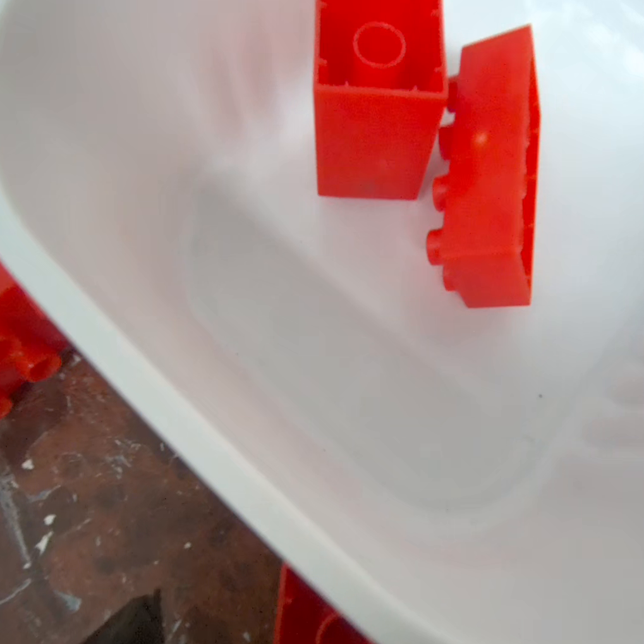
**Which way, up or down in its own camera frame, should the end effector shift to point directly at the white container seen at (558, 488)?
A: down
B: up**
B

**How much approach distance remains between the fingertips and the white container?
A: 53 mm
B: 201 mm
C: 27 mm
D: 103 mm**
C

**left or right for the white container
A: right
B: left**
A

